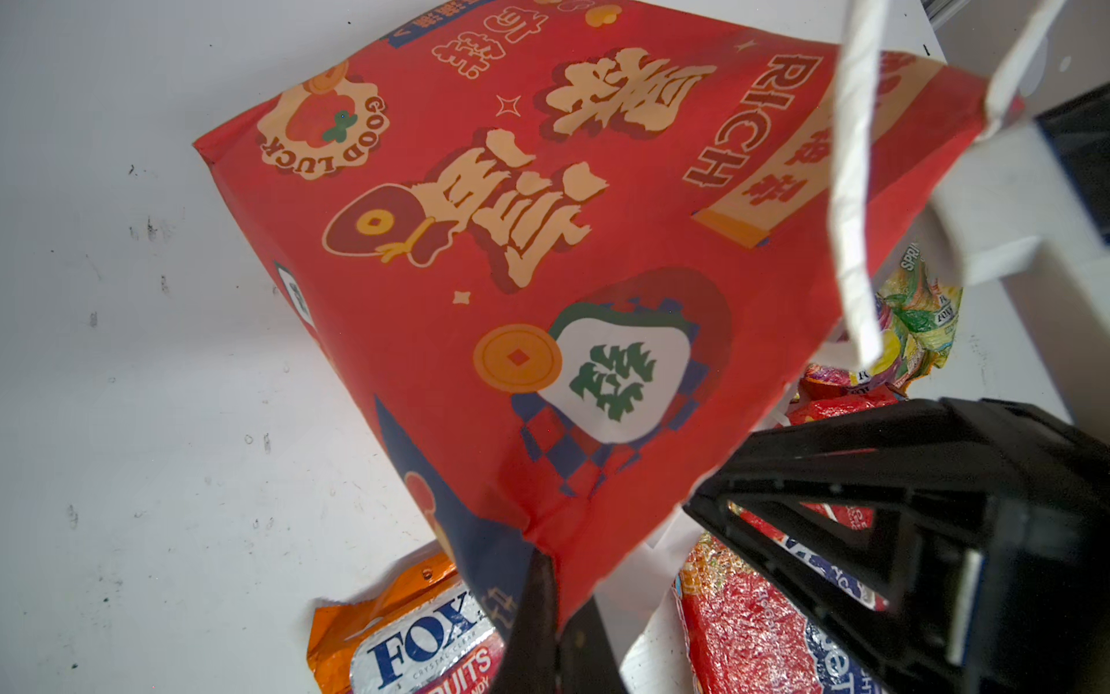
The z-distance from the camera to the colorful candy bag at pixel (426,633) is 22.7 centimetres.
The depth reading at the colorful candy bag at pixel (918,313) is 36.3 centimetres.
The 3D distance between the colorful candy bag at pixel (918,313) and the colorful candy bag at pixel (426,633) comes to 47.2 centimetres.
